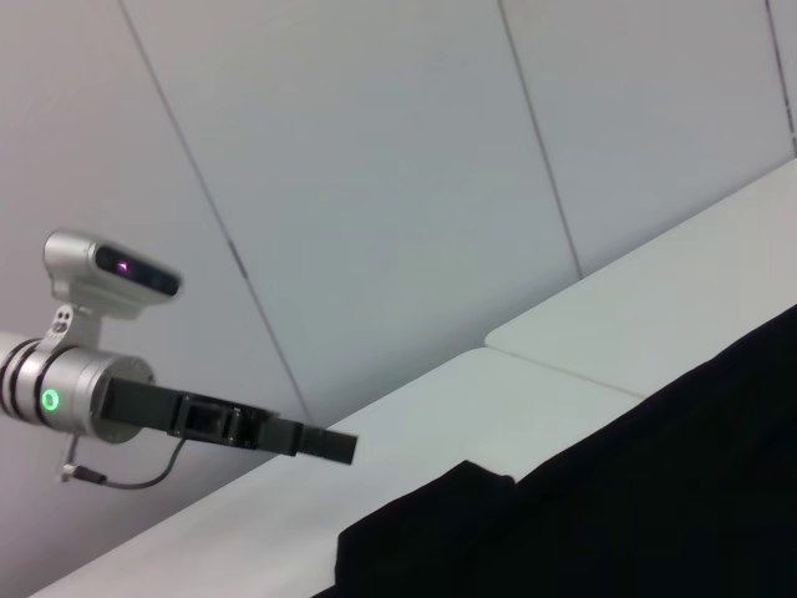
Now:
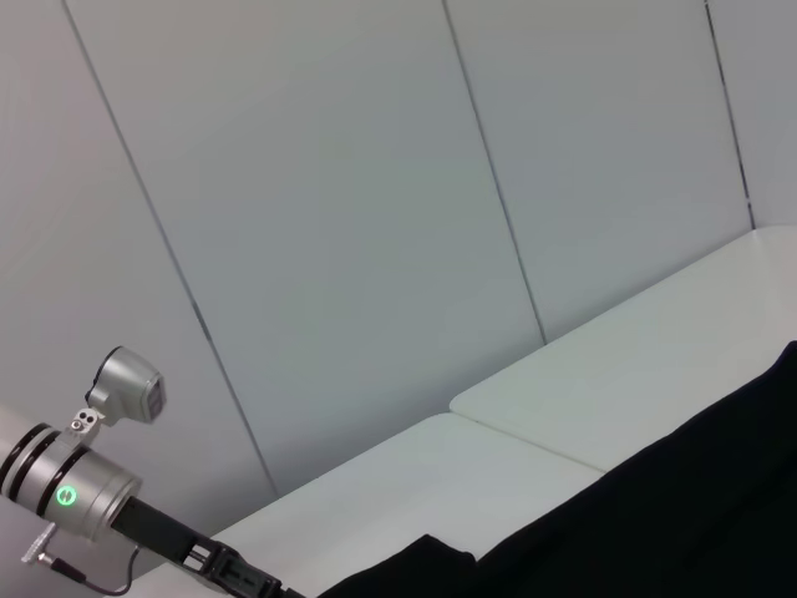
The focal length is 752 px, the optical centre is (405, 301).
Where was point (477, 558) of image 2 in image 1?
[516, 480]
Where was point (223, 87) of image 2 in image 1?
[252, 20]
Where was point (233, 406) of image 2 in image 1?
[271, 343]
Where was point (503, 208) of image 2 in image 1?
[538, 141]
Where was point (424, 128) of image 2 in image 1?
[456, 59]
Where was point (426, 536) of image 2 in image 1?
[465, 462]
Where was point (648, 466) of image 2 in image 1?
[688, 391]
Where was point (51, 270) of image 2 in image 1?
[89, 209]
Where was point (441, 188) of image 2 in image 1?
[474, 122]
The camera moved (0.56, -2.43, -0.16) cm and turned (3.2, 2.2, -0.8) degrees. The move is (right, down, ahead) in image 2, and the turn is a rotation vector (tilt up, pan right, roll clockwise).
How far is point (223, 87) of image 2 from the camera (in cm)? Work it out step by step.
In image 1: (252, 20)
Lens distortion: small
Corrected for the turn = (252, 20) rotated by (-3.2, -2.2, 0.8) degrees = (229, 63)
Parallax in y = 63 − 87 = -24 px
Pixels from centre = 63 − 301 = -238 px
Depth = (focal length × move down − pixels from centre × move ahead) / parallax = (752 × (-2.43) − (-238) × (-0.16)) / (-24) = (-1827.36 − 38.08) / (-24) = -1865.44 / (-24) = 77.7 cm
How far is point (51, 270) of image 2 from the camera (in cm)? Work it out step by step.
In image 1: (89, 209)
Lens distortion: small
Corrected for the turn = (89, 209) rotated by (-3.2, -2.2, 0.8) degrees = (57, 246)
Parallax in y = 246 − 270 = -24 px
Pixels from centre = 246 − 301 = -55 px
Depth = (focal length × move down − pixels from centre × move ahead) / parallax = (752 × (-2.43) − (-55) × (-0.16)) / (-24) = (-1827.36 − 8.8) / (-24) = -1836.16 / (-24) = 76.5 cm
